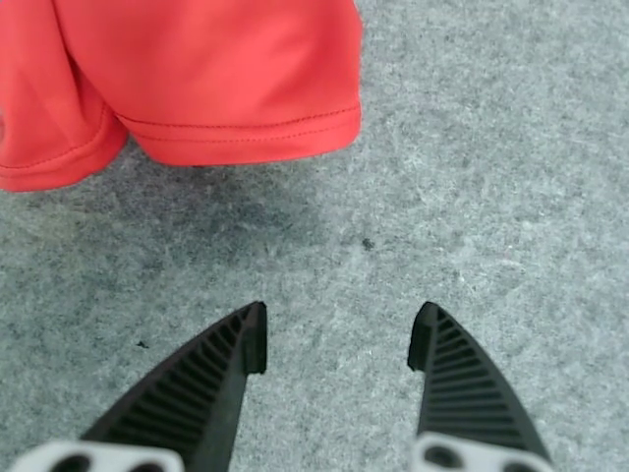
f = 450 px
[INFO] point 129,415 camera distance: 8.4 cm
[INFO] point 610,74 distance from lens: 22.2 cm
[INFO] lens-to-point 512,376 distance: 19.5 cm
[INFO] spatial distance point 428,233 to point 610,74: 12.4 cm
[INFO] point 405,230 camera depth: 20.7 cm
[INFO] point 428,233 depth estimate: 20.7 cm
